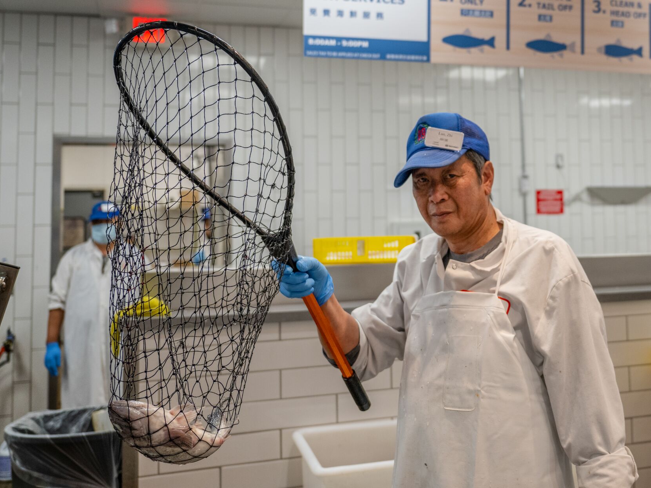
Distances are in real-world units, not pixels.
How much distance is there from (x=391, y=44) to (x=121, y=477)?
2.19m

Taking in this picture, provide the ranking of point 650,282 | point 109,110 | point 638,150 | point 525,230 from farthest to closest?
point 638,150, point 109,110, point 650,282, point 525,230

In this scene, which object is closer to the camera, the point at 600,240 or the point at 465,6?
the point at 465,6

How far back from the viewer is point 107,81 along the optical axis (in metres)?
4.28

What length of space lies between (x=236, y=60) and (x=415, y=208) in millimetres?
3675

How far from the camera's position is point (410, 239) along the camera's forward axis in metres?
2.47

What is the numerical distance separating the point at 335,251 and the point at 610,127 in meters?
3.91

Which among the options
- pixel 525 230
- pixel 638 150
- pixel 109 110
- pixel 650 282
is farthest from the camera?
pixel 638 150

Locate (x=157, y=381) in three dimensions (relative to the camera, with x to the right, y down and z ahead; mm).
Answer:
(-572, 468, 1918)

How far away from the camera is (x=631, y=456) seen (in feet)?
4.06

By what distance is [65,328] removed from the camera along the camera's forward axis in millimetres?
3875

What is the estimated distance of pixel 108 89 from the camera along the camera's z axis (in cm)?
427

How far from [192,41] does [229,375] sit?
10.9 feet

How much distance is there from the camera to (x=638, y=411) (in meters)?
2.28

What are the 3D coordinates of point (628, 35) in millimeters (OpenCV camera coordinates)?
(1548, -1069, 2784)

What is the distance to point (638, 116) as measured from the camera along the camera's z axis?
5121mm

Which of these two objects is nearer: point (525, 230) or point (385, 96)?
point (525, 230)

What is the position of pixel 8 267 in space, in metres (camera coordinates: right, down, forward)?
(-0.71, 0.05, 1.29)

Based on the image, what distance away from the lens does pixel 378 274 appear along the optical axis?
7.71 ft

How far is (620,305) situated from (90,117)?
12.4ft

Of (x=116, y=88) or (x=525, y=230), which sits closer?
(x=525, y=230)

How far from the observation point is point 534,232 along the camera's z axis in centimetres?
140

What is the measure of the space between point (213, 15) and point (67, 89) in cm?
122
